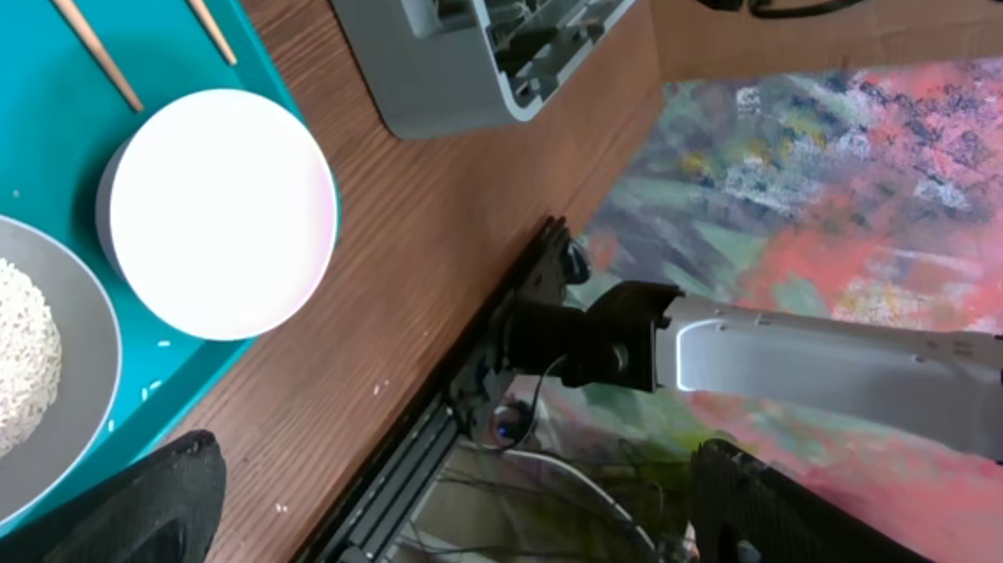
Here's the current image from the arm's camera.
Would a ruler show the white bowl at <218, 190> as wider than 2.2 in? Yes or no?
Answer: Yes
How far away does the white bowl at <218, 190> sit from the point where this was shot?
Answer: 301 mm
